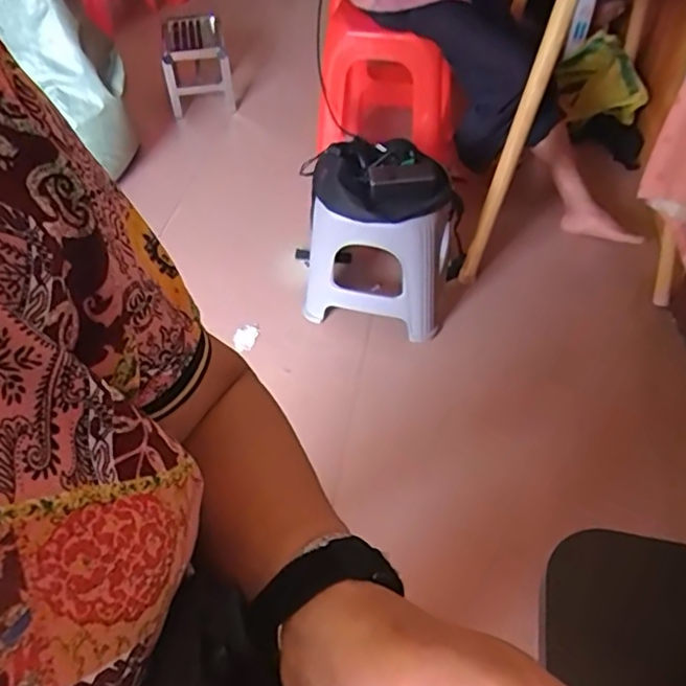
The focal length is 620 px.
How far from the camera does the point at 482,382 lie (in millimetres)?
1468

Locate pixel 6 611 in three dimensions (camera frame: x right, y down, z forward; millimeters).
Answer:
(-102, 81, 187)

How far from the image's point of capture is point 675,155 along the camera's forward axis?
1184 mm

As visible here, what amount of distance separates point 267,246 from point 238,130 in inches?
17.42

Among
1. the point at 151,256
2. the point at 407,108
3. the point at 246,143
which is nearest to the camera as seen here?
the point at 151,256

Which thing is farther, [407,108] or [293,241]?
[293,241]

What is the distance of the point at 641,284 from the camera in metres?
1.538

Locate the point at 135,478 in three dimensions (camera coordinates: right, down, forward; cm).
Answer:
(-8.0, 5.2, 23.6)

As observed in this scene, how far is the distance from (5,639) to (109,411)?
0.077 metres

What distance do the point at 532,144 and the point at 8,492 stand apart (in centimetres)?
156.9

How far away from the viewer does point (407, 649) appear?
7.75 inches

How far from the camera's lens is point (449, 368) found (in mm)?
1515

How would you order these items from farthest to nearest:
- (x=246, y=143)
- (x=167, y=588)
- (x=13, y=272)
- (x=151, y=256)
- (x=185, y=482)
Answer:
(x=246, y=143), (x=151, y=256), (x=185, y=482), (x=167, y=588), (x=13, y=272)

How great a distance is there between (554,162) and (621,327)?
0.466m

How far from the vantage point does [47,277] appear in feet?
0.708

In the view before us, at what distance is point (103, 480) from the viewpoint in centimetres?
22.3

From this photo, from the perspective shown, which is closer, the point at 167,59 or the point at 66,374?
the point at 66,374

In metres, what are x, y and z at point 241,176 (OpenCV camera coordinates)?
(-0.370, -0.606, 2.235)

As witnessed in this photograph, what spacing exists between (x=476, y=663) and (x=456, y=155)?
5.293 feet

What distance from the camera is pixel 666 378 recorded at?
1.310 meters

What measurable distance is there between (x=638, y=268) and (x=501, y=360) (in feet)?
1.433

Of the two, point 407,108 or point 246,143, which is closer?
point 407,108

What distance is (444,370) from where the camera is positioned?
4.988ft
